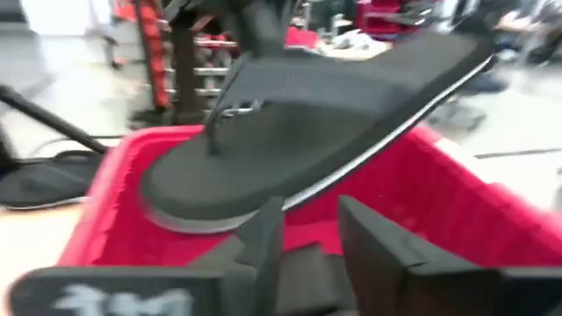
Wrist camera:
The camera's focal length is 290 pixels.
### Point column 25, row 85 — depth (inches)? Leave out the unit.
115.9

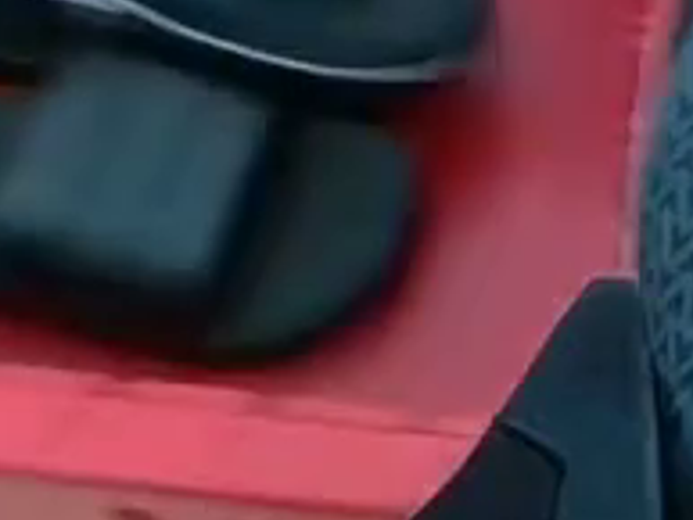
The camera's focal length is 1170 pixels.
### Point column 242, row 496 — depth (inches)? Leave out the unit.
9.4

